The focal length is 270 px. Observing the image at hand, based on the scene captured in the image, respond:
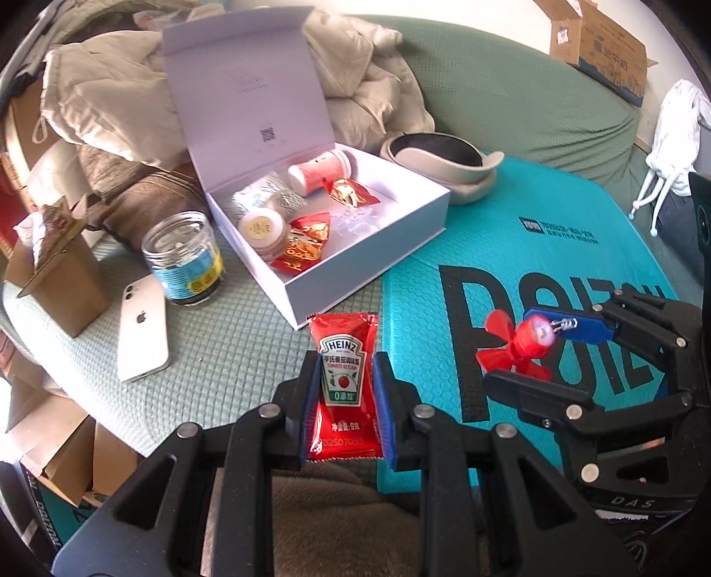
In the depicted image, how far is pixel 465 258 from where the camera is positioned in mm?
299

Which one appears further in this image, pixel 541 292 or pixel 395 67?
pixel 395 67

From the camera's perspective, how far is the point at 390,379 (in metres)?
0.096

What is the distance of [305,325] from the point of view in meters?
0.249

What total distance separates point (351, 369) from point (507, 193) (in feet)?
1.497

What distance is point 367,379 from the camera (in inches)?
4.53

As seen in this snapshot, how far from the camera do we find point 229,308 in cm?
26.2

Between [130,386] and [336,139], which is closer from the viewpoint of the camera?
[130,386]

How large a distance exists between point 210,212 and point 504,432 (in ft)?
1.346

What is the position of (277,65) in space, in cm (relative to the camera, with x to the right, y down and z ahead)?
(-10.3, -32.5, 29.8)

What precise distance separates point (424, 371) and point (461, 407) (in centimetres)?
4.5

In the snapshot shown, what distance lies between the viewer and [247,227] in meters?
0.289

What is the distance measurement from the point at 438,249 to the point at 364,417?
0.249 meters

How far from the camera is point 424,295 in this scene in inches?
10.46

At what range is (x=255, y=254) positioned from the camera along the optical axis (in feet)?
0.751

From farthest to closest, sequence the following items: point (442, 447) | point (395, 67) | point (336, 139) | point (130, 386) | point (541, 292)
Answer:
1. point (395, 67)
2. point (336, 139)
3. point (541, 292)
4. point (130, 386)
5. point (442, 447)

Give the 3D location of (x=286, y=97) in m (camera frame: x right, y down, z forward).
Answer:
(-0.089, -0.277, 0.327)
